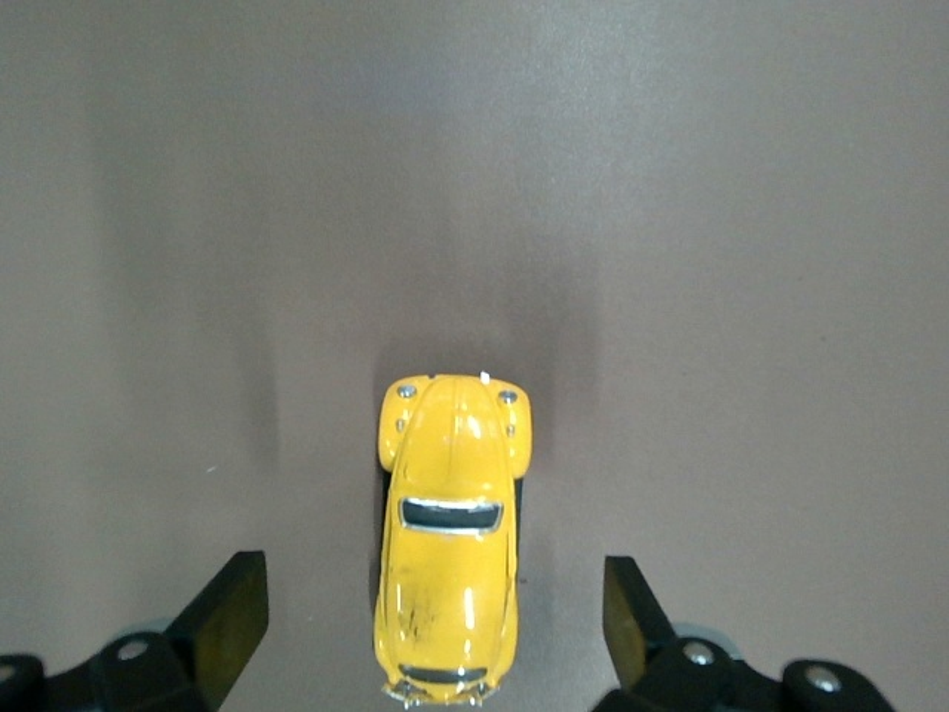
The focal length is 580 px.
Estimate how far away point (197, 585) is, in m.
0.199
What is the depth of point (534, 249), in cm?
19.3
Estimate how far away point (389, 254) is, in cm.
19.2
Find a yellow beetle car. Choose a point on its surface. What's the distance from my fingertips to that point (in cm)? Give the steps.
Where the fingertips would meet: pixel (440, 567), depth: about 16.4 cm
Yellow beetle car: pixel (450, 539), depth: about 15.8 cm
Ahead = object depth - fingertip depth = 15.8 - 16.4 = -0.6 cm
Right of the fingertips: about 0.3 cm
Down from the fingertips: about -1.0 cm
Distance = sqrt(ahead^2 + right^2 + down^2) = sqrt((-0.6)^2 + 0.3^2 + (-1.0)^2) = 1.2 cm
